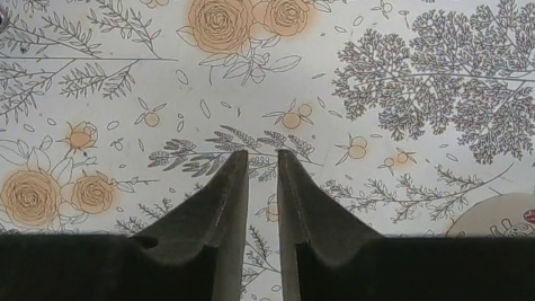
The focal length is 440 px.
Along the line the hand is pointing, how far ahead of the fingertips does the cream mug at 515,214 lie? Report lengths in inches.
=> 1.5 inches or so.
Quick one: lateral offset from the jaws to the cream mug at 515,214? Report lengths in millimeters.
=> About 152 millimeters right.
